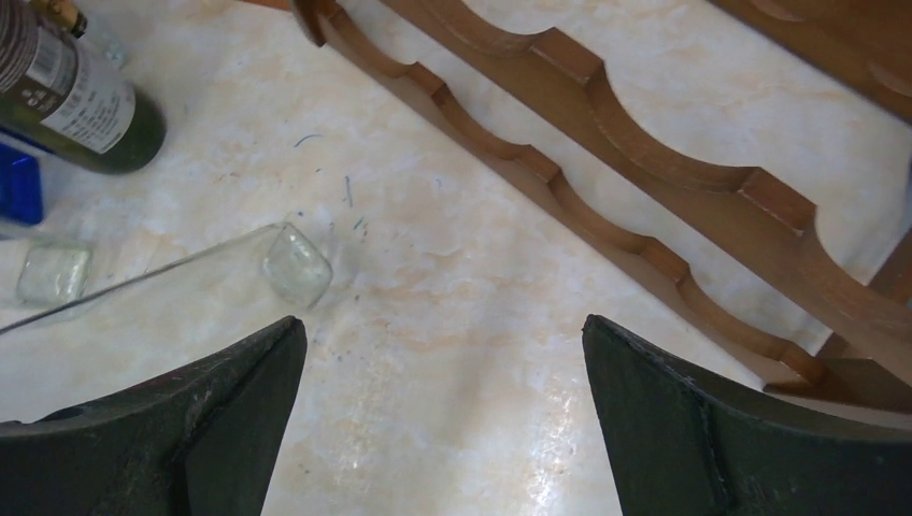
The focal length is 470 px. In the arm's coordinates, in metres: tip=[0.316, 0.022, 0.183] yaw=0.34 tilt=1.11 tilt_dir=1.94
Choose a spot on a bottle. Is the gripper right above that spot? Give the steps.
Bottle: at (71, 106)
Where the gripper would land: (463, 351)
Error right in the picture ≈ -0.235 m
Error up in the picture ≈ 0.142 m
Picture right, in the arm's axes = (cos(yaw), sin(yaw)) = (cos(0.34), sin(0.34)) = (0.943, 0.333)
Picture up, in the arm's axes = (-sin(yaw), cos(yaw)) = (-0.333, 0.943)
Move = error right × picture right + error up × picture up = -0.235 × (0.943, 0.333) + 0.142 × (-0.333, 0.943) = (-0.269, 0.056) m
New position = tip + move = (0.316, 0.022) + (-0.269, 0.056) = (0.047, 0.078) m
Length of the move = √((-0.269)² + 0.056²) = 0.275 m
Lined up (within 0.02 m)? 0.275 ≥ 0.02, so no
